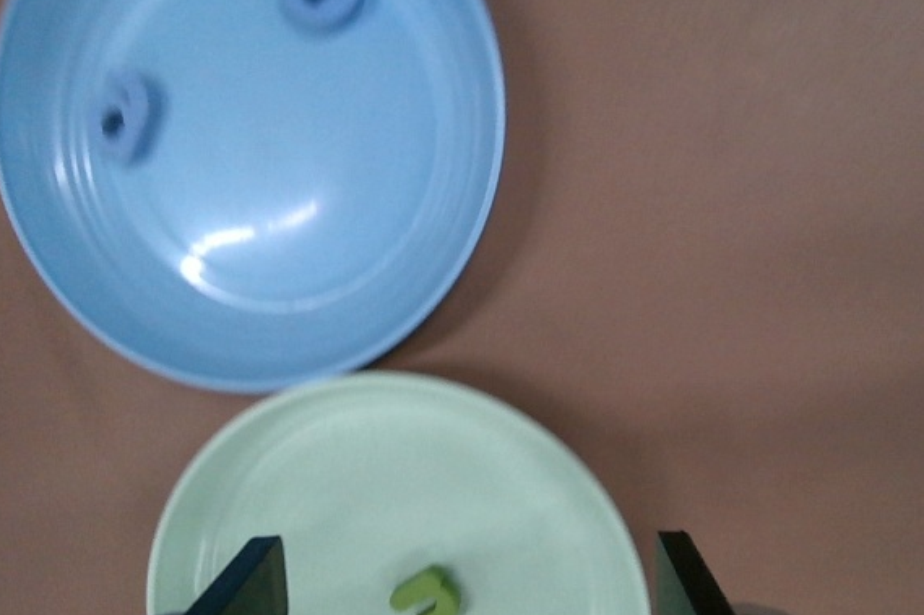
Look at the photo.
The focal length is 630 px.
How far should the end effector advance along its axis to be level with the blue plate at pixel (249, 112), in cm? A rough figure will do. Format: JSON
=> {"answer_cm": 9}
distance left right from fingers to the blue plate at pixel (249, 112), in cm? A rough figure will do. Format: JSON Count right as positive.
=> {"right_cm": -9}
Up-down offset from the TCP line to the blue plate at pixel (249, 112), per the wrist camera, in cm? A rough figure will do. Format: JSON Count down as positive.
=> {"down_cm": -13}
